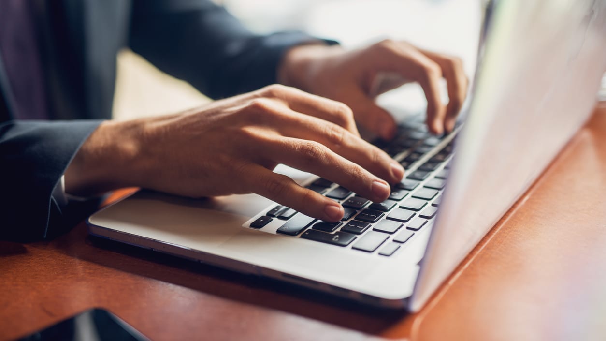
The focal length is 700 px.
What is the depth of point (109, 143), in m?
0.53
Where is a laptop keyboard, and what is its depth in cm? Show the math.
Position in the image: (388, 212)
Endpoints: (248, 227), (451, 157)
Apparent size = sqrt((451 - 248)^2 + (227 - 157)^2) = 215 px
Real size ≈ 14.5 cm
Depth = focal length * real size / apparent size = 700 * 14.5 / 215 = 47.2 cm
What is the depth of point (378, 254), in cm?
41.5
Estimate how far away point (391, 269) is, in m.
0.40
